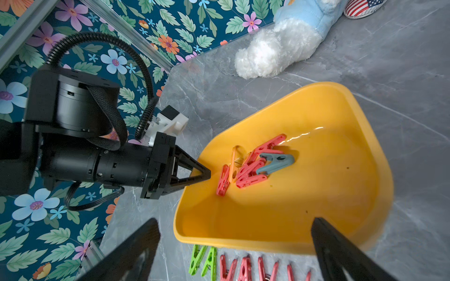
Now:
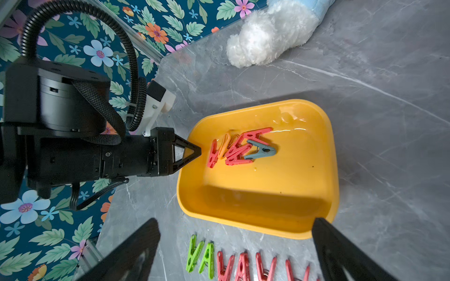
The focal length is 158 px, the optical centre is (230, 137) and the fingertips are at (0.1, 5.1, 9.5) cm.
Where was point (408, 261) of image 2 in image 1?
[407, 269]
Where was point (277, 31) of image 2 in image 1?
[282, 47]
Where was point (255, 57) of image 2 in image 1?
[262, 71]
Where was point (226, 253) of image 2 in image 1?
[229, 257]
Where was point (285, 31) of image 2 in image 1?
[290, 48]
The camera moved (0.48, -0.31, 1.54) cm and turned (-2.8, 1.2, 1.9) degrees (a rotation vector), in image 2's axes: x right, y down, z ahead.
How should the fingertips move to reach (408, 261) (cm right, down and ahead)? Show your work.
In image 1: (407, 269)
Lens distortion: small
With the camera's turn undone = (407, 269) rotated by (2.8, -1.2, -1.9) degrees = (397, 248)
Parallax in y = 248 - 261 = -13 px
Pixels from centre = 248 - 137 = 111 px
Depth = (focal length * move down - pixels from centre * move ahead) / parallax = (158 * (-0.31) - 111 * 1.54) / (-13) = (-48.98 - 170.94) / (-13) = -219.92 / (-13) = 16.9 cm
Right of the camera ≈ 19.2 cm
Down from the camera ≈ 12.5 cm
From the fingertips = (right, down, depth) - fingertips = (19.2, 12.5, 16.9) - (0.1, 5.1, 9.5) = (19.1, 7.4, 7.4) cm
Between the fingers? no
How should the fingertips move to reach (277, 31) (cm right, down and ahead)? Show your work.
In image 1: (282, 47)
Lens distortion: small
With the camera's turn undone = (282, 47) rotated by (2.8, -1.2, -1.9) degrees = (277, 35)
Parallax in y = 35 - 31 = 4 px, too small to triangulate
Depth ≈ 22.8 cm
Right of the camera ≈ 6.7 cm
Down from the camera ≈ -14.4 cm
From the fingertips = (right, down, depth) - fingertips = (6.7, -14.4, 22.8) - (0.1, 5.1, 9.5) = (6.6, -19.5, 13.3) cm
Between the fingers? no
